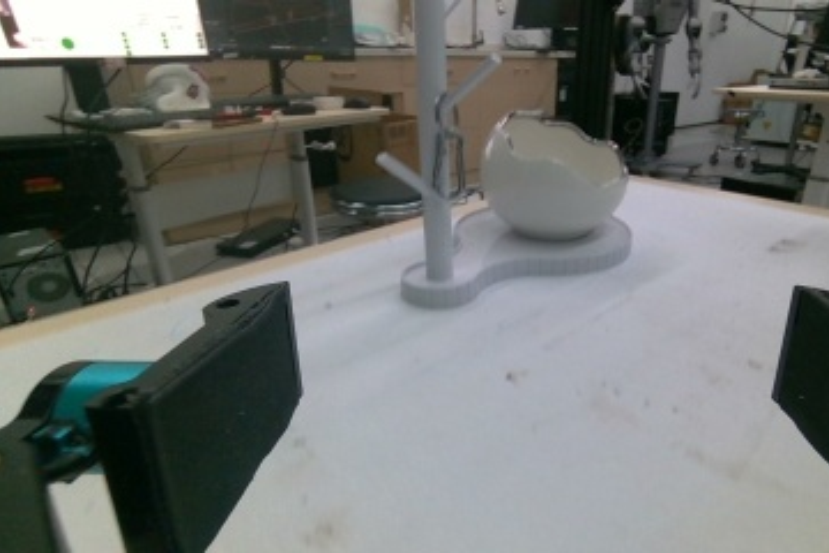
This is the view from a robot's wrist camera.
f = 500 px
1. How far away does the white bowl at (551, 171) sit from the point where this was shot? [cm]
Approx. 39.6 centimetres
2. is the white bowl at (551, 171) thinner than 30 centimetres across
Yes
